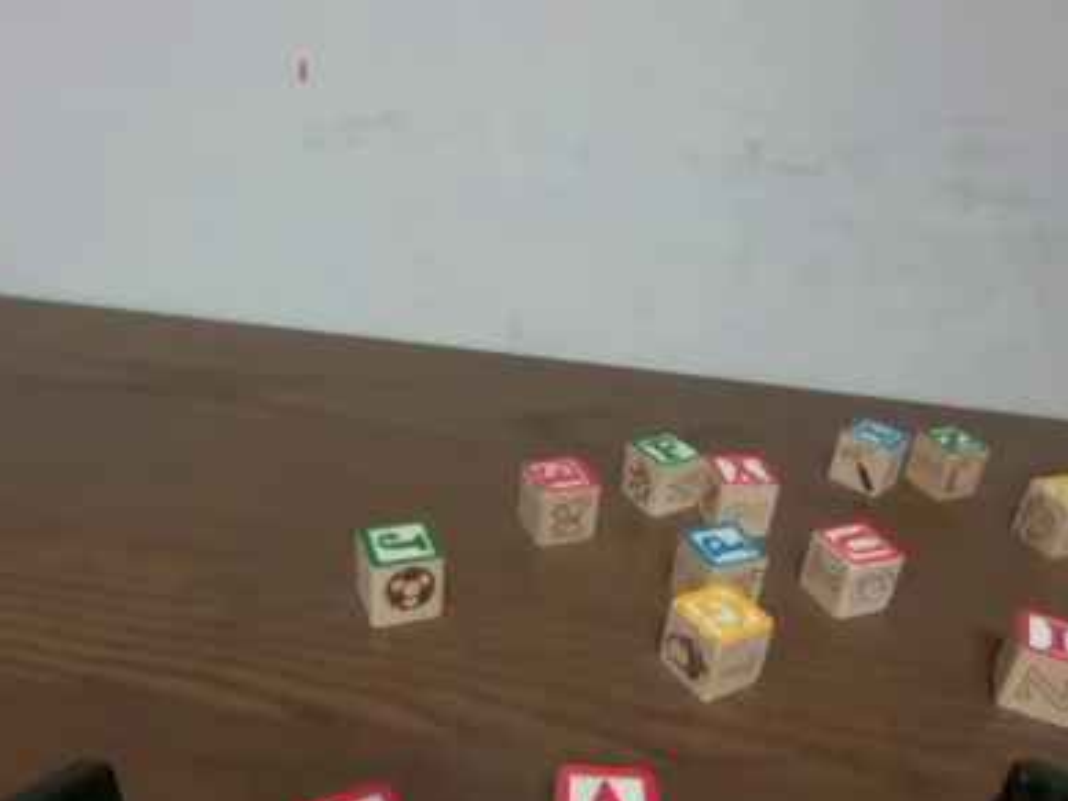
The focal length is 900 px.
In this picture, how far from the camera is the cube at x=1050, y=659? About 34.4 centimeters from the camera.
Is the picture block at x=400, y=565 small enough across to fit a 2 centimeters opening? No
